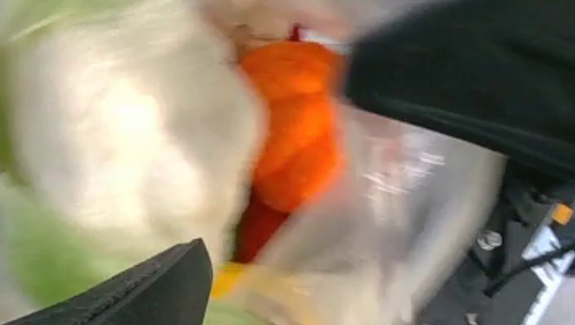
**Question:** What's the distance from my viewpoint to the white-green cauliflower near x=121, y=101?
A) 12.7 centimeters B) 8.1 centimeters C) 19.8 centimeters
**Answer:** C) 19.8 centimeters

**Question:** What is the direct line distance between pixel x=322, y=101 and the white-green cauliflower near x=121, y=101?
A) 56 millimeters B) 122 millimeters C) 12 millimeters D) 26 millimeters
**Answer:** B) 122 millimeters

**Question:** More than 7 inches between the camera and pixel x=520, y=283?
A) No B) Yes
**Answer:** B) Yes

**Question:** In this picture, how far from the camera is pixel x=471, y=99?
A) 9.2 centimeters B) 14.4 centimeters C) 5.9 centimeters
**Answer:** B) 14.4 centimeters

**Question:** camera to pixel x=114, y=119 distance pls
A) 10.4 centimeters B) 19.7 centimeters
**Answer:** B) 19.7 centimeters

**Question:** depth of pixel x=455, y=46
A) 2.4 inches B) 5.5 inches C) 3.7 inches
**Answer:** B) 5.5 inches

